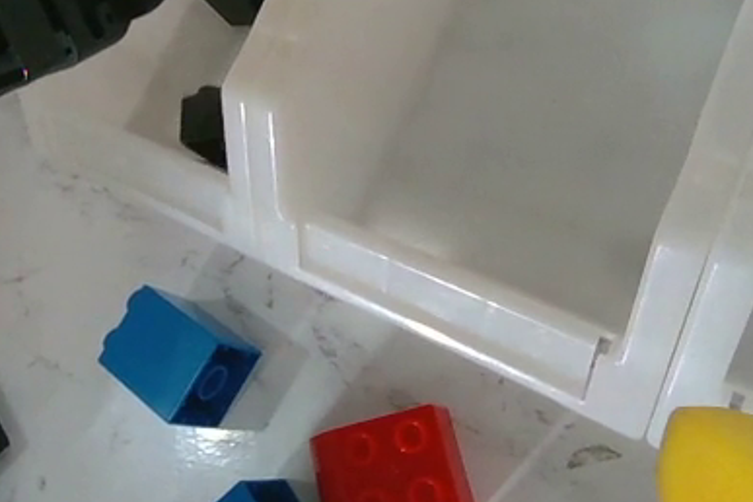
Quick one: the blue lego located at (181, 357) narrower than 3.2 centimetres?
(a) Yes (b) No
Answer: b
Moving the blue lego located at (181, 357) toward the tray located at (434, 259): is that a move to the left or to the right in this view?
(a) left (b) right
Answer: b
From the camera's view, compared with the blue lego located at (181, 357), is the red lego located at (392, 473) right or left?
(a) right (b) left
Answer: a
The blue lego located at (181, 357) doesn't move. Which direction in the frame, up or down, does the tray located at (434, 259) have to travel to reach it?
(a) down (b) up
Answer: a
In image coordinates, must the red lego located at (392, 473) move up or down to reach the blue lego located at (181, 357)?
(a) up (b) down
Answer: a
